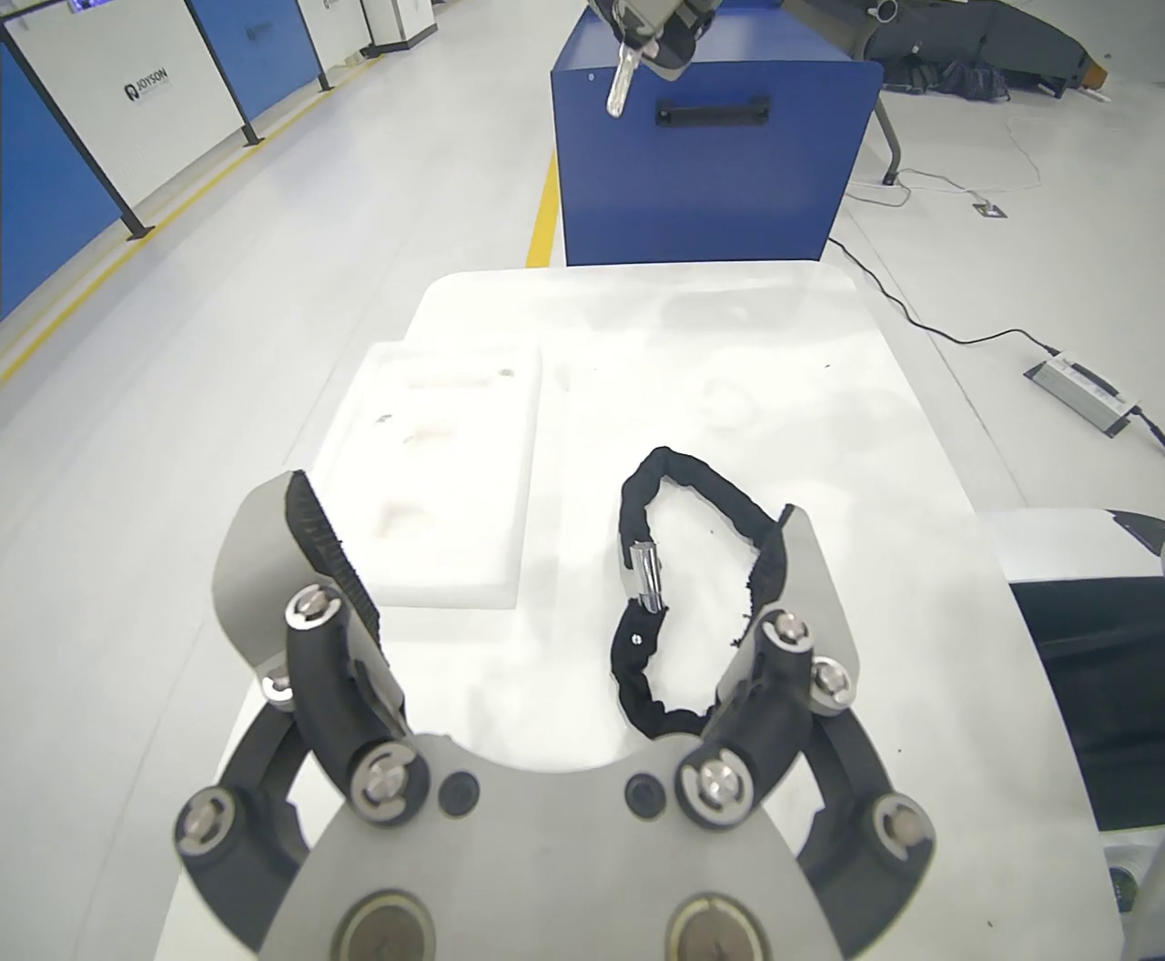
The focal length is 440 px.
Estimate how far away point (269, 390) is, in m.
1.471
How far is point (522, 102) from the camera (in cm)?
299.1
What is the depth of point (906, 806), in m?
0.065
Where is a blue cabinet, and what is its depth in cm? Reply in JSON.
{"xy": [710, 154], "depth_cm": 56.2}
